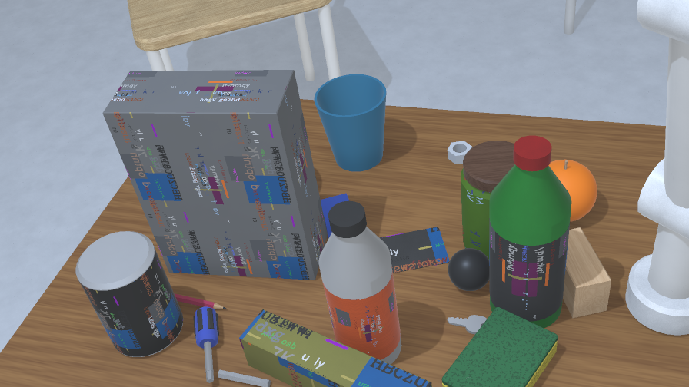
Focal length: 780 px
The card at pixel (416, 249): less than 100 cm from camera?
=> Yes.
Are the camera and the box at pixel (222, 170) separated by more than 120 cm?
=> No.
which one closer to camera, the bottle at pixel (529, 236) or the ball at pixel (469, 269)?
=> bottle
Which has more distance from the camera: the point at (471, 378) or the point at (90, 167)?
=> point at (90, 167)
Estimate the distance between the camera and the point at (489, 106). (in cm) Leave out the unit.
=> 205.8
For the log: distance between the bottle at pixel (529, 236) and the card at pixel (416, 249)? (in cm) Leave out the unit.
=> 19.8
